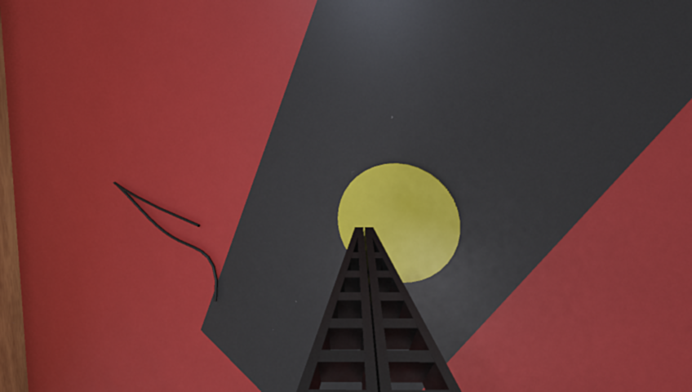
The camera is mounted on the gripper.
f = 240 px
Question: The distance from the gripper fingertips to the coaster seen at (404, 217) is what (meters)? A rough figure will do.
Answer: Estimated at 0.06 m.

